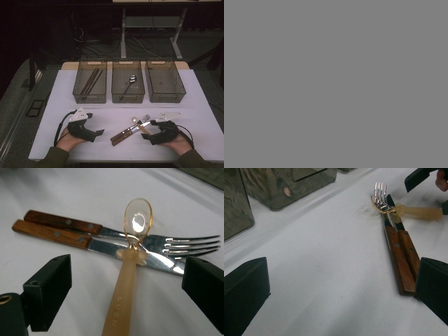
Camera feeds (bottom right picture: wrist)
Of the surface at (297,217) and the cutlery handles seen at (403,255), the more distant from the viewpoint is the surface at (297,217).
Of the surface at (251,268) and the surface at (288,298), the shallower in depth is the surface at (251,268).
Along the camera's viewing axis, the surface at (266,175) is 16.8 cm out.
From the surface at (230,199) to the surface at (266,175) it is 5.1 cm.
The segment joining the surface at (297,217) and the cutlery handles seen at (403,255) has a length of 14.4 cm.
Of the two, the surface at (392,203) and the surface at (273,320), the farther is the surface at (392,203).
The direct distance between the surface at (251,268) and the surface at (392,203) works out to 25.1 cm.
